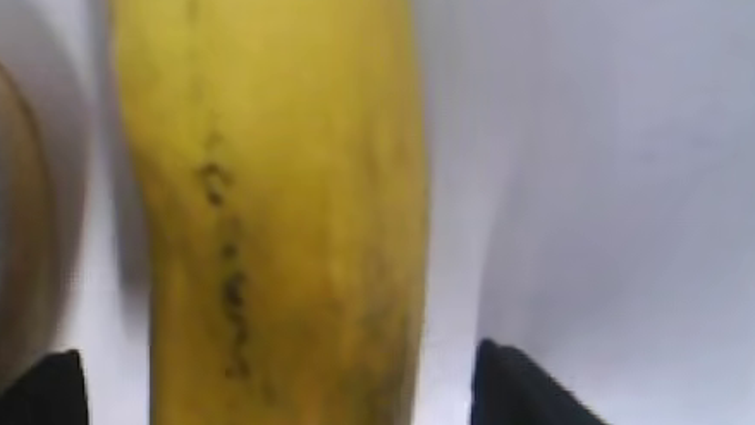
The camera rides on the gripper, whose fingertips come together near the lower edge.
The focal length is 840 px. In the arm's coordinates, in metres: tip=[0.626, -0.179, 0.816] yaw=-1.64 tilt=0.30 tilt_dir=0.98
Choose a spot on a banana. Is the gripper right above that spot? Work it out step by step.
Banana: at (267, 55)
Spot straight below the gripper: (276, 409)
Offset right in the picture: about 0.002 m
Offset up in the picture: about 0.051 m
Picture right, in the arm's axes = (cos(yaw), sin(yaw)) = (cos(-1.64), sin(-1.64)) = (-0.069, -0.998)
Picture up, in the arm's axes = (-sin(yaw), cos(yaw)) = (0.998, -0.069)
Move = offset right * picture right + offset up * picture up = 0.002 * (-0.069, -0.998) + 0.051 * (0.998, -0.069) = (0.051, -0.006) m
New position = tip + move = (0.626, -0.179) + (0.051, -0.006) = (0.677, -0.185) m
Distance to move = sqrt(0.051^2 + (-0.006)^2) = 0.051 m
Lined up (within 0.02 m)? 0.051 >= 0.02, so no
